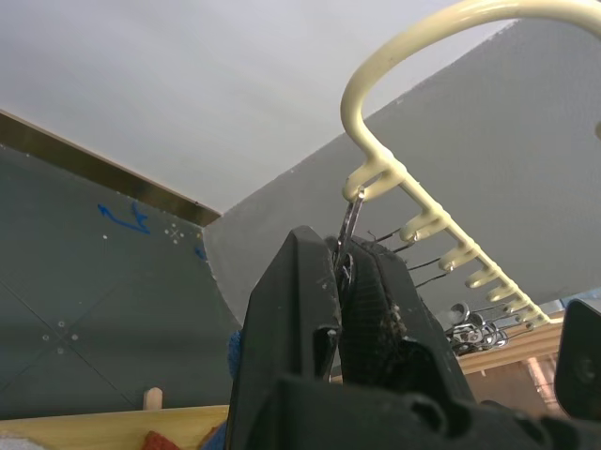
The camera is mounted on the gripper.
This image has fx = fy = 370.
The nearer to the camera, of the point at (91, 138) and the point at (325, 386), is the point at (325, 386).
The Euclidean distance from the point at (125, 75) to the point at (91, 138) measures 18.8 cm.
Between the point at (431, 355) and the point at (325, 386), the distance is 2.1 cm.
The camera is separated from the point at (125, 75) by 75.6 cm.
